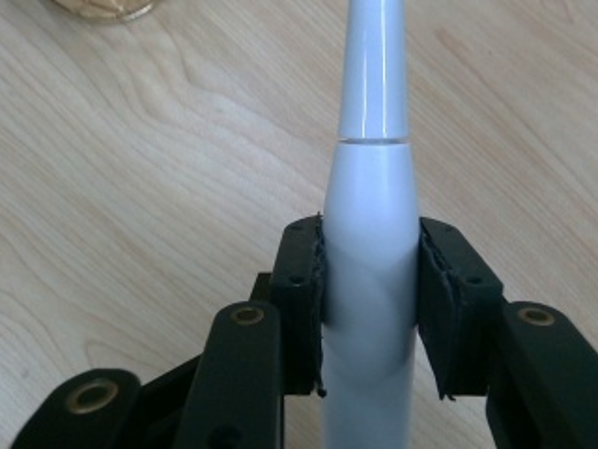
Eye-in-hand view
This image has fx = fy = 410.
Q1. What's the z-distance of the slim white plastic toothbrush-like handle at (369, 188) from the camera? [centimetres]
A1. 8.6 cm

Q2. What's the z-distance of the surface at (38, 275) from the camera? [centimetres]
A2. 18.7 cm

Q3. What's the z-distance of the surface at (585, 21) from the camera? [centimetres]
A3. 20.5 cm

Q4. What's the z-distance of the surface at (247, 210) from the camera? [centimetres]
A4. 19.1 cm

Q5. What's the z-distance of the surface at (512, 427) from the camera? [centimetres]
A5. 6.3 cm

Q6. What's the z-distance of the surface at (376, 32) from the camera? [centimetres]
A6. 8.2 cm

